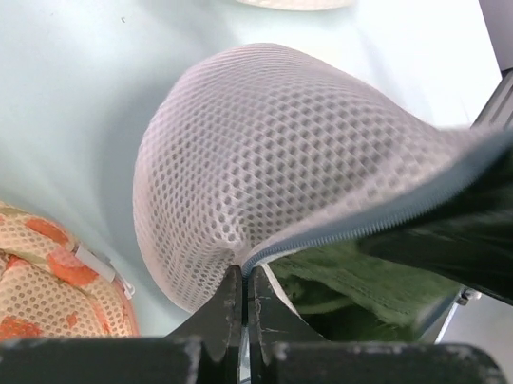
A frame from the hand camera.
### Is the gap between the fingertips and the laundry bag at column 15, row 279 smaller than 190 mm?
yes

